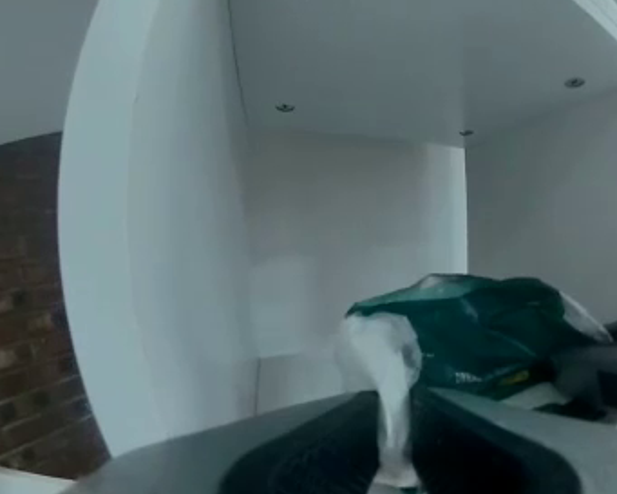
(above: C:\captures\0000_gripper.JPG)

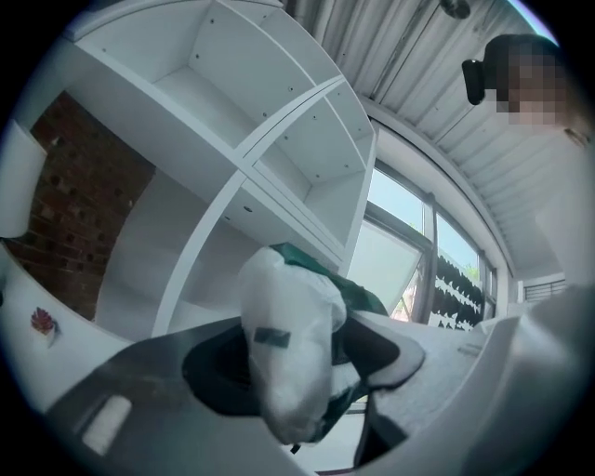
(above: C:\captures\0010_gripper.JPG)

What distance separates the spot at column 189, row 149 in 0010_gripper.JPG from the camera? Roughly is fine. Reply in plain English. 138 mm.
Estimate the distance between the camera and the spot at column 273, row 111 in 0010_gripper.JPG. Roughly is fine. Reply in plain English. Roughly 329 mm.
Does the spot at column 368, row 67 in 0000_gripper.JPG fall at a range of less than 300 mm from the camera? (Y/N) Y
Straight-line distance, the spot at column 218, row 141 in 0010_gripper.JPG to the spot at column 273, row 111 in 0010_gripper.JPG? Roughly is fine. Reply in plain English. ~339 mm
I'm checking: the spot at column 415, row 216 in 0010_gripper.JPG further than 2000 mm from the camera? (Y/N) N
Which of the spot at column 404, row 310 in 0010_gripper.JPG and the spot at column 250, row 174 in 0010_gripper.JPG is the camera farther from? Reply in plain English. The spot at column 404, row 310 in 0010_gripper.JPG, I'd say.
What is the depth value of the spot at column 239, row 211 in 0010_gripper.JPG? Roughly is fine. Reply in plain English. Depth: 230 mm.
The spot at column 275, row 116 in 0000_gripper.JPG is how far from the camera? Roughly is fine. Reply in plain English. 242 mm from the camera.
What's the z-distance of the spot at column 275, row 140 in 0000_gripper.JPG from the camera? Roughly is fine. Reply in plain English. Roughly 271 mm from the viewpoint.
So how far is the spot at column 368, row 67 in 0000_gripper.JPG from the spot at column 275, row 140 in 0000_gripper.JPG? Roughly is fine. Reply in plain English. roughly 133 mm
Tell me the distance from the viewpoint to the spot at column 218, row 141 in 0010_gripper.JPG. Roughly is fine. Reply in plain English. The depth is 129 mm.
